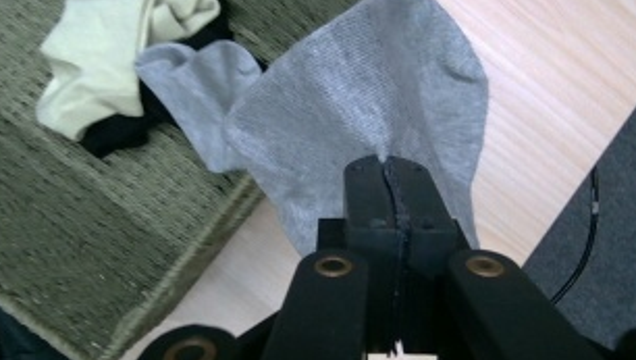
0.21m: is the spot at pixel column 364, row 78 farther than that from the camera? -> no
